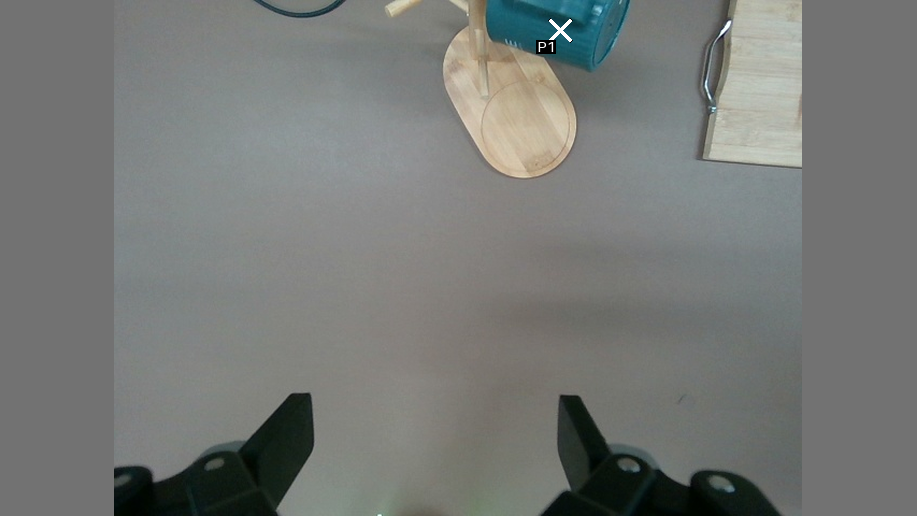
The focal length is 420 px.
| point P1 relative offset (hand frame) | 8.8 centimetres to the right, then 22.9 centimetres up, then 18.0 centimetres forward |
